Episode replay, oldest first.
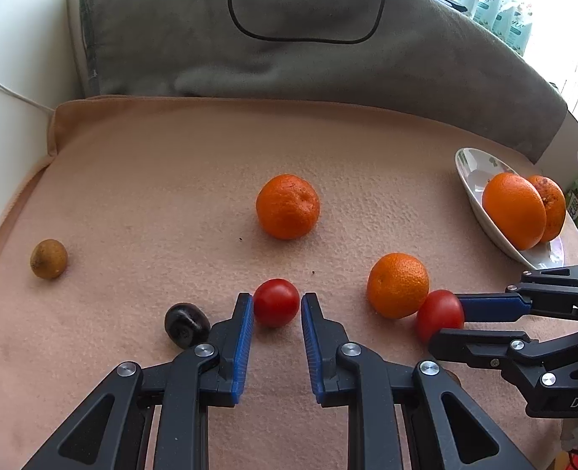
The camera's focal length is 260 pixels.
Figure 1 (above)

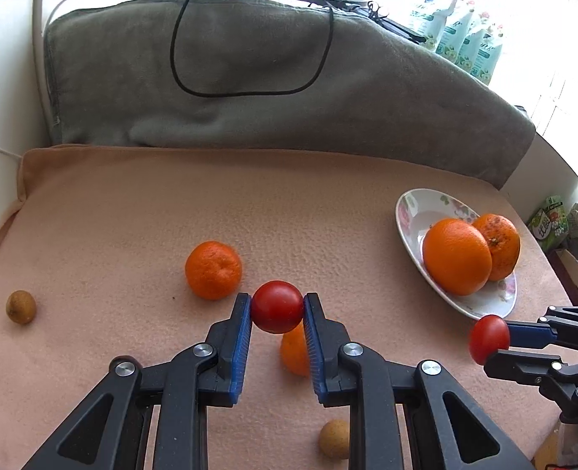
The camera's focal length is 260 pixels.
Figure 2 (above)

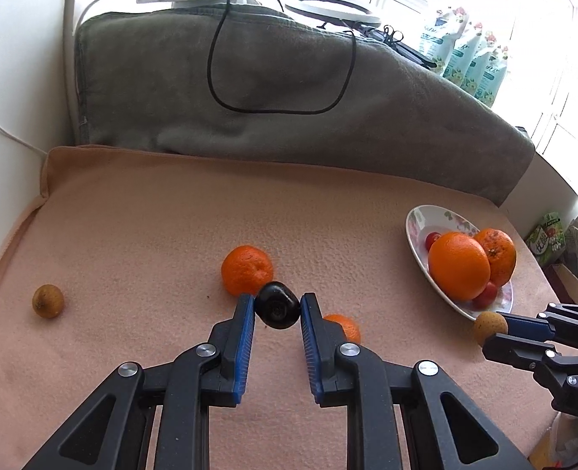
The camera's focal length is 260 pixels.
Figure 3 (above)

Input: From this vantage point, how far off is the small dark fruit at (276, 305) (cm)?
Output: 11.7
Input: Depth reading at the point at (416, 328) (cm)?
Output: 21.0
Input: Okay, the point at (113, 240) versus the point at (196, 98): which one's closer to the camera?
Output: point at (113, 240)
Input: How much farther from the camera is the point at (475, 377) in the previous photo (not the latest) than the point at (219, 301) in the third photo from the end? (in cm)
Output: 2.2
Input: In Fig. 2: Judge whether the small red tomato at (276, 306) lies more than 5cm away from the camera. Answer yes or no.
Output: yes
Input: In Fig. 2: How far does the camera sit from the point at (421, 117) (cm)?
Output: 29.5
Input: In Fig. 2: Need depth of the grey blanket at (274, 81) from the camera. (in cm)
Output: 24.1
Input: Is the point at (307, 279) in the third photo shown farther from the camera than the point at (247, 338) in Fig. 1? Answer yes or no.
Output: yes
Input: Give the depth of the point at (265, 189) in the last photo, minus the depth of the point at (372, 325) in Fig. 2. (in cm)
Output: 11.2
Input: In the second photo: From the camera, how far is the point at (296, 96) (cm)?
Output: 25.3
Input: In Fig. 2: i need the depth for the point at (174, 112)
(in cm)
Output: 25.3
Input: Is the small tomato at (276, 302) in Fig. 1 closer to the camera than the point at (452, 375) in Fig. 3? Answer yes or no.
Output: yes
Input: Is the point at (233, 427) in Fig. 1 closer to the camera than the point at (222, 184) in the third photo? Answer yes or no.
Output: yes
